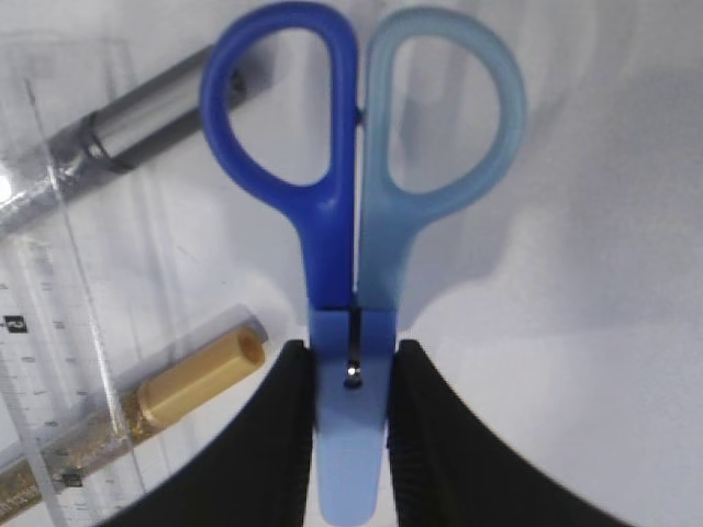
1. So how far away from us is the spot at pixel (400, 441) in this picture in metres?
0.100 m
2. If I drew a straight line from the spot at pixel (470, 355) to the spot at pixel (248, 31), how long would it be in metres?
0.095 m
3. Give me the range from the camera to the spot at pixel (411, 148). I need it in metres.
0.118 m
4. If you stretched a string from the spot at pixel (400, 441) straight to the spot at pixel (564, 338), how long would it be in metres?
0.058 m
5. From the camera, how far is the spot at pixel (22, 483) in metres?
0.156 m
